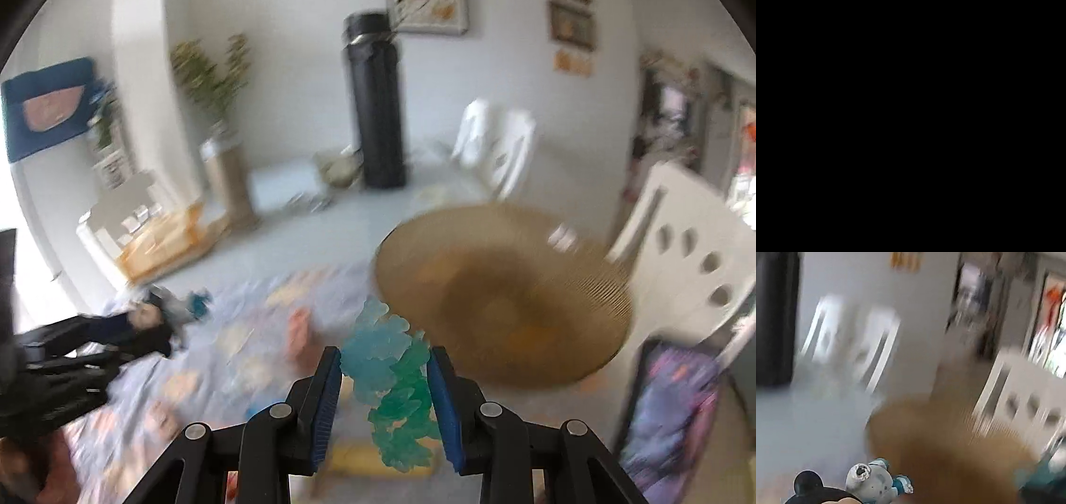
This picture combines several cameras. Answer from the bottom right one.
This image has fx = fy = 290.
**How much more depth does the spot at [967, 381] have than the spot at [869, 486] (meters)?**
3.83

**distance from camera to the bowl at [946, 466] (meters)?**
0.44

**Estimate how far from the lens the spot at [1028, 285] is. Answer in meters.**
4.86

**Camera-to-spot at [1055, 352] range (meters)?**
5.00

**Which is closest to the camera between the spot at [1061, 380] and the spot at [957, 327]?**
spot at [1061, 380]

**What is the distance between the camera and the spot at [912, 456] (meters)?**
0.43

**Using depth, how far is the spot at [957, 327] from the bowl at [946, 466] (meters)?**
4.10

